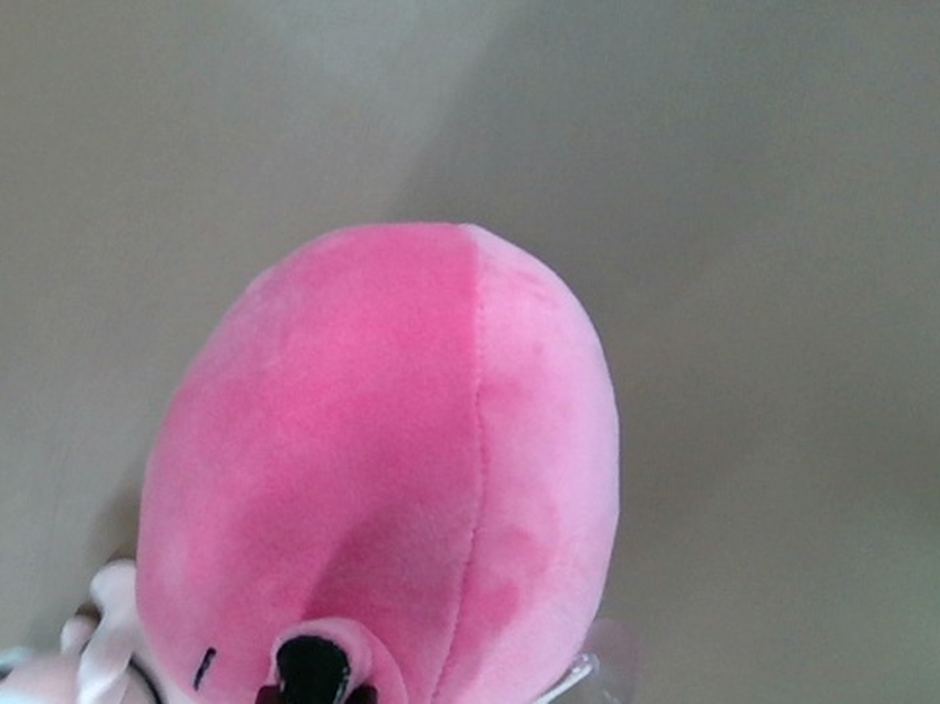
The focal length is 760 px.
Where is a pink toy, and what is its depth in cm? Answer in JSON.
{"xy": [382, 477], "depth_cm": 16.1}
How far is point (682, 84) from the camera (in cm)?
37.9
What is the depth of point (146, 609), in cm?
17.3
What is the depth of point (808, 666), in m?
0.515
